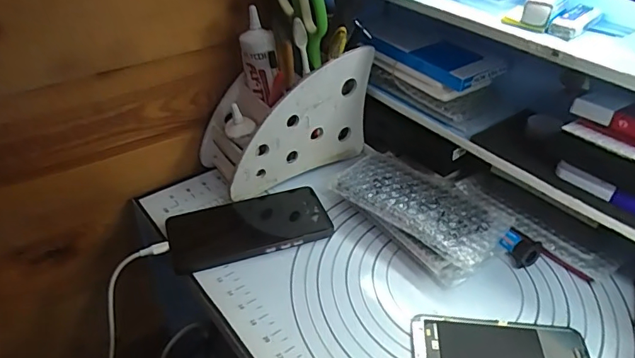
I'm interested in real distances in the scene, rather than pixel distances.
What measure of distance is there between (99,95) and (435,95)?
1.095 ft

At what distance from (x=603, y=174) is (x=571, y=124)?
4.9cm

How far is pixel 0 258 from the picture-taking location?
1.574 ft

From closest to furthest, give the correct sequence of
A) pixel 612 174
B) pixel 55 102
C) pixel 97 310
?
pixel 612 174 → pixel 55 102 → pixel 97 310

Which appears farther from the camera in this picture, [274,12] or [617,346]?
[274,12]

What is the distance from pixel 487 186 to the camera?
1.744 ft

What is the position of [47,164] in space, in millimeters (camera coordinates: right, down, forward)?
(-256, -14, 454)

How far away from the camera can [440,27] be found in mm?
481

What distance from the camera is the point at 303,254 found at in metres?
0.47

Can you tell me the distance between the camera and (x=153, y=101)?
0.48 meters

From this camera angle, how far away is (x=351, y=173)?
0.51 m

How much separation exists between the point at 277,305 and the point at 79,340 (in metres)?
0.32

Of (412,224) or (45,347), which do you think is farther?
(45,347)

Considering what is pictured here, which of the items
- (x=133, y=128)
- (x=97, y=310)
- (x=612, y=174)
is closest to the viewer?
(x=612, y=174)

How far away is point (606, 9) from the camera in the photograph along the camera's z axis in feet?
1.39

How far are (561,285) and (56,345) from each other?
57.2 cm

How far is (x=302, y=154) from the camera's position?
1.798 feet

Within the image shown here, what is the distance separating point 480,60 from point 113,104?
0.37m

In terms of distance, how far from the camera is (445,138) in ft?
1.67

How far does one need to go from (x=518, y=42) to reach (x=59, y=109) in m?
0.40

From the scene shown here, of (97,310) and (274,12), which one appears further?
(97,310)

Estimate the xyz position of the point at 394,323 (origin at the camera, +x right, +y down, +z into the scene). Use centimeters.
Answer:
(6.6, 12.5, 41.5)

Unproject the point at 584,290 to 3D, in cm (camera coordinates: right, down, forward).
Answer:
(25.0, 10.4, 44.8)
